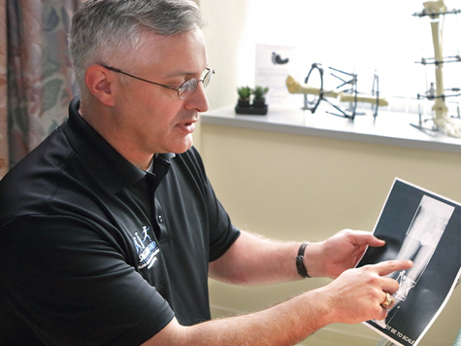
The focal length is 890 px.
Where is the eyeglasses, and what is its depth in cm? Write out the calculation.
Position in the image: (181, 88)
Edge pixels: (103, 66), (207, 85)
Span in the image = √((207 - 103)² + (85 - 66)²) = 106 px
Real span ≈ 16.8 cm
Distance from the camera = focal length × real span / span in the image = 890 × 16.8 / 106 = 141.1 cm
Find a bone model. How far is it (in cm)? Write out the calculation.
Position in the image: (439, 76)
Edge pixels: (433, 1), (448, 135)
Span in the image = √((448 - 433)² + (135 - 1)²) = 135 px
Real span ≈ 31.8 cm
Distance from the camera = focal length × real span / span in the image = 890 × 31.8 / 135 = 209.6 cm
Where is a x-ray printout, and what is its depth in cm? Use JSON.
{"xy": [430, 257], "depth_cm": 140.1}
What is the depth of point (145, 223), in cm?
139.4
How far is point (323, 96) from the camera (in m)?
2.234
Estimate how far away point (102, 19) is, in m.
1.351
